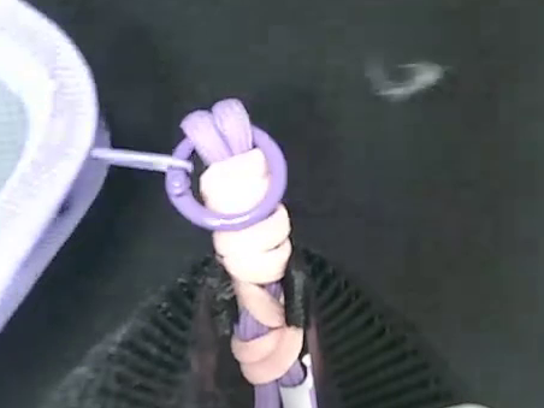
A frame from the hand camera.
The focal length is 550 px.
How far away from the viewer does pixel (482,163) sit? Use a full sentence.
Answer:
In camera coordinates, pixel (482,163) has a depth of 18.2 centimetres.
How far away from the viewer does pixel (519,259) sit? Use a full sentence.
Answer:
In camera coordinates, pixel (519,259) has a depth of 19.5 centimetres.
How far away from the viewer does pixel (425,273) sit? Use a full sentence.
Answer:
In camera coordinates, pixel (425,273) has a depth of 18.3 centimetres.
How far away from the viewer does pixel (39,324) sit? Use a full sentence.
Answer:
In camera coordinates, pixel (39,324) has a depth of 14.9 centimetres.
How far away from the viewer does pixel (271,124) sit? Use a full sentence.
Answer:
In camera coordinates, pixel (271,124) has a depth of 15.7 centimetres.
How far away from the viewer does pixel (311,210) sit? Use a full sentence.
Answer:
In camera coordinates, pixel (311,210) has a depth of 16.6 centimetres.
